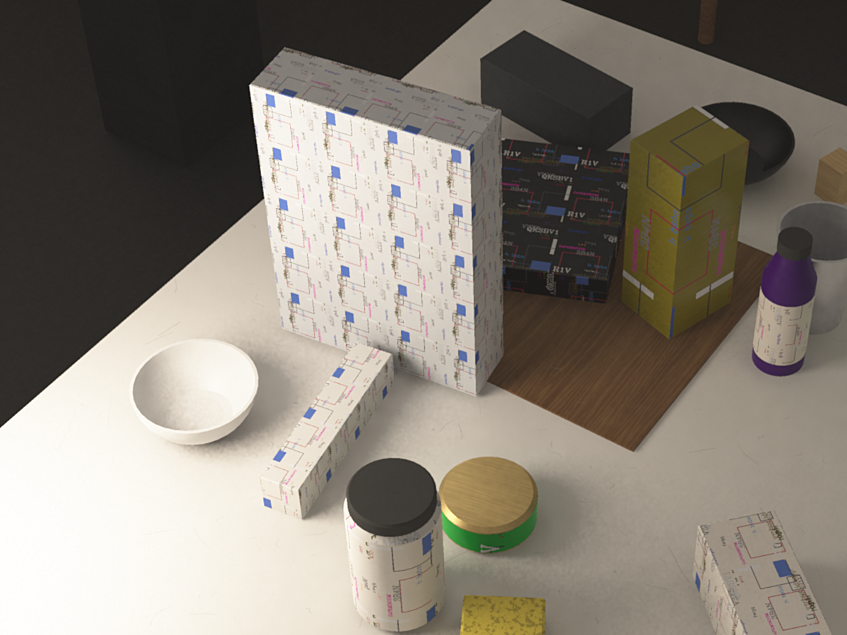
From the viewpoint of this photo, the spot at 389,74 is 10.5 ft away.
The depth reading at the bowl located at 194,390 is 5.4 ft.
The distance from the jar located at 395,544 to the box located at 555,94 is 2.1 ft.
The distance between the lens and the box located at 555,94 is 6.1 ft.
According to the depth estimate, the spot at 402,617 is 4.7 ft from the camera.
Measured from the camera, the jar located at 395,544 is 4.5 ft away.
